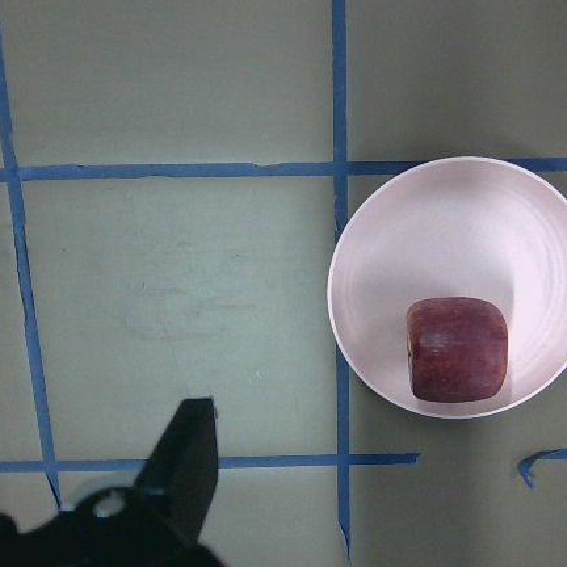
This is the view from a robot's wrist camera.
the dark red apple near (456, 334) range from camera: 40.2cm.
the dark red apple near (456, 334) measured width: 6.5cm.
